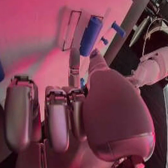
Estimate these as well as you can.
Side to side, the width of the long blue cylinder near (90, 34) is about 2.5 centimetres.
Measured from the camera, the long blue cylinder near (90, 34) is 13.8 centimetres away.
